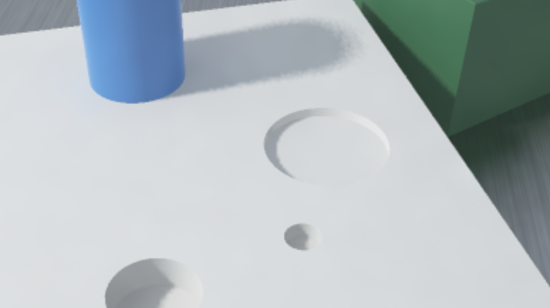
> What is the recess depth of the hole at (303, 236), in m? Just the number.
0.006
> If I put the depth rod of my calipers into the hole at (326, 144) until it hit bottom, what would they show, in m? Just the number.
0.004
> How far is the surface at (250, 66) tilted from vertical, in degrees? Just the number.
90
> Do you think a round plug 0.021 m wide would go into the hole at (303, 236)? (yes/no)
No
